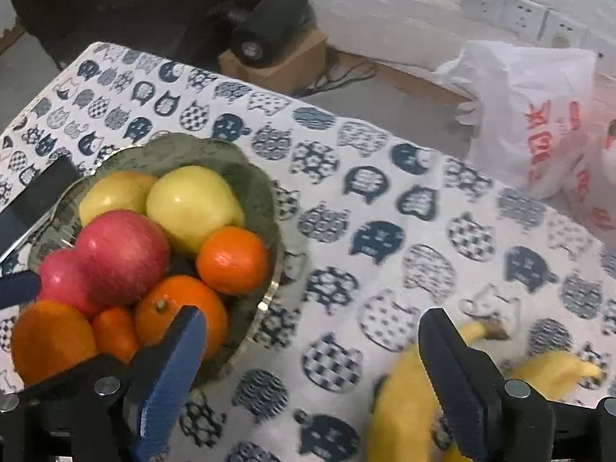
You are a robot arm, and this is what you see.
Query: Rejecting the object shown higher in the frame, which of the small orange near (232, 263) or the bigger orange near (52, 336) would be chosen?
Result: The bigger orange
Query: Which way would a fan aimed from the bigger orange near (52, 336) at the small orange near (232, 263) push the air, left or right as seen by the camera?
Result: Right
Query: After spinning the image a half circle, would the bowl near (165, 153) lie right or left of centre?
Result: Right
Query: If you crop this photo from the top edge downward, is the small orange near (232, 263) the last of the two to be cut away, compared with the bigger orange near (52, 336)?
Result: No
Query: To list the small orange near (232, 263) after the bigger orange near (52, 336) when naming things across the image from one edge to the other, which edge, left or right, do you begin at?
Result: Left
